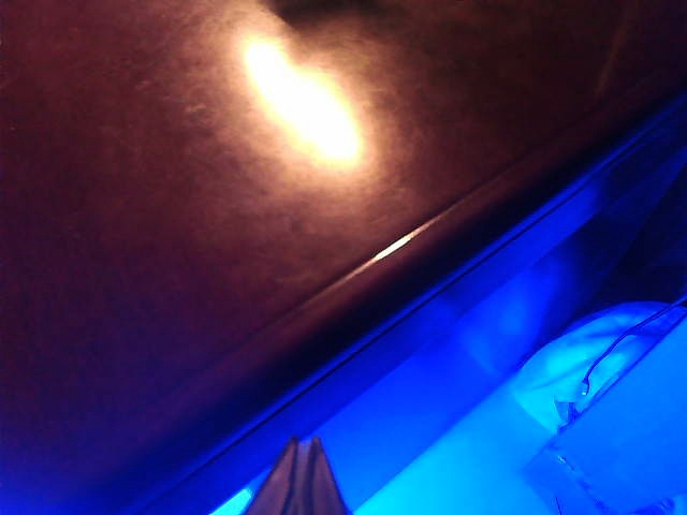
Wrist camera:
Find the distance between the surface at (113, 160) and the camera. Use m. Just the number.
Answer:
0.193
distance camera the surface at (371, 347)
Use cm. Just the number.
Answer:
15.7
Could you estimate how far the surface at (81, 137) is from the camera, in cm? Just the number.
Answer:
20.3
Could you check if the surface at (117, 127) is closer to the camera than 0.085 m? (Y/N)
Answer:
N
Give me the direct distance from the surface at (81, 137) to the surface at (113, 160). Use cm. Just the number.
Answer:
2.3
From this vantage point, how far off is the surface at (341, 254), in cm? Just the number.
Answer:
15.9
